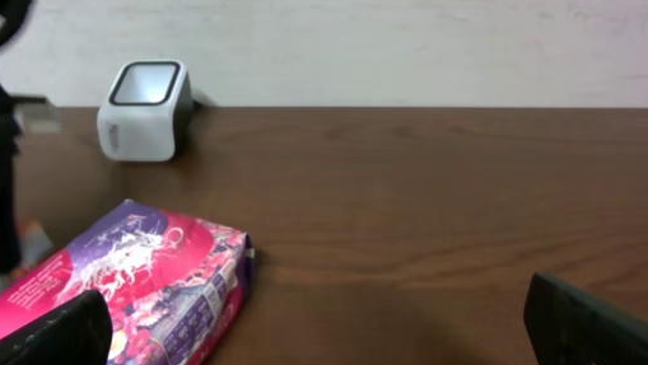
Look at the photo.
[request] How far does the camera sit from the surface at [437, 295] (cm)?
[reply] Looking through the camera, the surface at [437, 295] is about 31.5 centimeters away.
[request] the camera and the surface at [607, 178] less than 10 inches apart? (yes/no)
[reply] no
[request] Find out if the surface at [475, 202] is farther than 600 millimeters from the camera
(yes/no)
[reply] no
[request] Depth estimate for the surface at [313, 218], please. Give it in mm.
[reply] From the lens, the surface at [313, 218] is about 390 millimeters away.
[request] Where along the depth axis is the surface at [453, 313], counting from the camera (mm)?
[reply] Relative to the camera, the surface at [453, 313] sits at a depth of 302 millimeters.
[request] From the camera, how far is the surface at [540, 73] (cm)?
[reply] The distance from the camera to the surface at [540, 73] is 55.7 centimeters.
